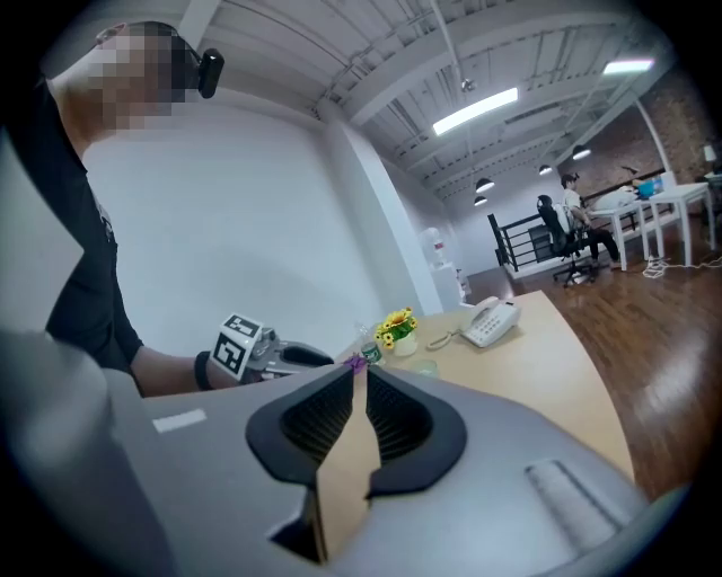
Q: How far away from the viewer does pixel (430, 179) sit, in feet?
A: Depth: 13.5 ft.
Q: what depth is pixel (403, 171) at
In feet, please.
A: 9.8 ft, roughly.
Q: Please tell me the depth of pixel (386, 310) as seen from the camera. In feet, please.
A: The depth is 4.5 ft.
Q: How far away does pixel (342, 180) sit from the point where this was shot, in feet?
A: I'd estimate 4.5 ft.
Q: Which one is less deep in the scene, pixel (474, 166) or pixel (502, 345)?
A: Pixel (502, 345) is the nearer one.
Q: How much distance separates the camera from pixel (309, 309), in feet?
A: Around 2.9 ft.
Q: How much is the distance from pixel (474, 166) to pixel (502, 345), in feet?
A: My estimate is 16.5 ft.
